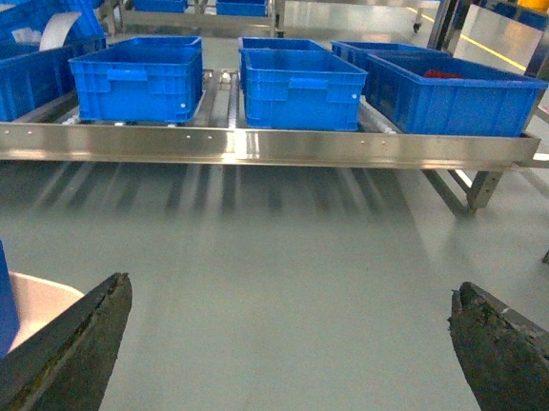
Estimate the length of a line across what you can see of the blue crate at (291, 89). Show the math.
Real span ~ 30.7 cm
Opposite edges: (246, 88), (360, 92)
Apparent span = sqrt((360 - 246)**2 + (92 - 88)**2) = 114 px
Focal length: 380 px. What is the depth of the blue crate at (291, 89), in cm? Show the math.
Depth = focal length * real span / apparent span = 380 * 30.7 / 114 = 102.3 cm
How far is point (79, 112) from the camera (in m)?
1.085
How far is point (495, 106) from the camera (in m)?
1.021
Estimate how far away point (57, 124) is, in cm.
99.2
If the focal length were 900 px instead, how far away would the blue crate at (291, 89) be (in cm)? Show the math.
Depth = focal length * real span / apparent span = 900 * 30.7 / 114 = 242.4 cm
